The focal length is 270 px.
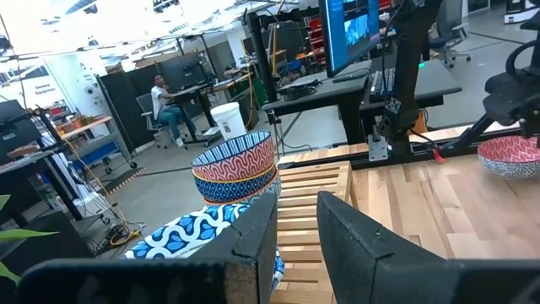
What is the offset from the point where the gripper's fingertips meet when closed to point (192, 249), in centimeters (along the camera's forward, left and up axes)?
(22.0, 10.6, -9.6)

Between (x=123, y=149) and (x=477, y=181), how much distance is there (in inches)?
197.23

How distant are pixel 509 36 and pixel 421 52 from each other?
5902mm

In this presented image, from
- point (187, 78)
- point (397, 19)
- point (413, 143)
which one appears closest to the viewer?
point (397, 19)

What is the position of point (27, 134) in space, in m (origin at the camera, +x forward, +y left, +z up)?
(2.730, 2.475, 0.202)

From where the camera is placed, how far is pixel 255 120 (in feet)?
14.801

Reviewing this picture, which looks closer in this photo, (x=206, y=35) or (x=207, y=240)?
(x=207, y=240)

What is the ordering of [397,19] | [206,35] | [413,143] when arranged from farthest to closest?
[206,35]
[413,143]
[397,19]

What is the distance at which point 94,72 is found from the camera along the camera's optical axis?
4.877m

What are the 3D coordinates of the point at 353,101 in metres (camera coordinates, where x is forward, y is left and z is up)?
(1.137, -0.336, 0.220)

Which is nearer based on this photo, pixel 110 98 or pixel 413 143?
pixel 413 143

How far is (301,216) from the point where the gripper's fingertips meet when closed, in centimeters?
28.3

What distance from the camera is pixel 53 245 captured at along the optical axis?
203.5 cm

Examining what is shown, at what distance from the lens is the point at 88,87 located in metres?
4.849

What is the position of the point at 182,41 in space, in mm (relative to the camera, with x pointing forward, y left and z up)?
(5176, 1709, 2147)

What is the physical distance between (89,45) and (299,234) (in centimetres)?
581.4

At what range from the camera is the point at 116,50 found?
16.503 feet

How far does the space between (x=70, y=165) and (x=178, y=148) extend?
6.710 feet

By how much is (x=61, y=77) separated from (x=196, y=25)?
245.9cm

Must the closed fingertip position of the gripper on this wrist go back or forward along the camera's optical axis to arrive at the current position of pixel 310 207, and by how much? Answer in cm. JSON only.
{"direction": "forward", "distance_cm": 28.9}

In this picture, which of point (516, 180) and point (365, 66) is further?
point (365, 66)

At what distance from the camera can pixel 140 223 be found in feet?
8.853

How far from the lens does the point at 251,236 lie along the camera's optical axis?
69mm

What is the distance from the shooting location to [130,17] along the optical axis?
487.3 cm

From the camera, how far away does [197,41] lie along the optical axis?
17.102 feet

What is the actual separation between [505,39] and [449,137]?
18.671 feet

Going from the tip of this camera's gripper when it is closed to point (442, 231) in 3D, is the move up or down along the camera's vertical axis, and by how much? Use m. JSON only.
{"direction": "down", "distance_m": 0.122}
